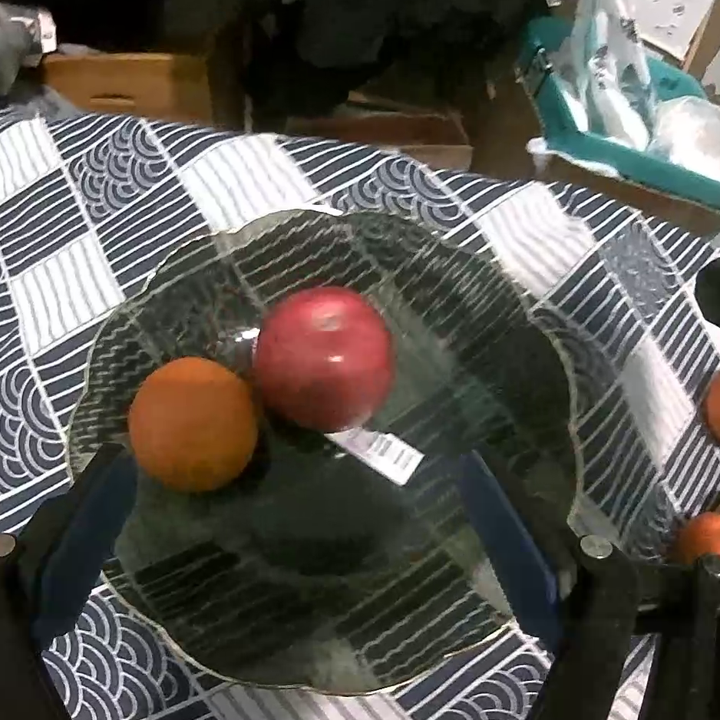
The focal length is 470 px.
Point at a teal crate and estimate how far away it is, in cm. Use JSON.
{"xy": [544, 36], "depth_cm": 47.9}
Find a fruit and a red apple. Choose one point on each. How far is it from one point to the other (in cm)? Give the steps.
Fruit: at (190, 414), depth ≈ 20.9 cm
Red apple: at (322, 358), depth ≈ 21.6 cm
Offset across the image ≈ 6.5 cm
Depth offset = 21.6 - 20.9 = 0.7 cm
Total distance = √(offset across the image² + depth offset²) = √(6.5² + 0.7²) = 6.5 cm
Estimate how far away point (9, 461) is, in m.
0.234
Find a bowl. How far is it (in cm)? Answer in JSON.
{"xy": [314, 573], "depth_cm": 21.5}
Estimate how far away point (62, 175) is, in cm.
32.5
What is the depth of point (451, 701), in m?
0.169
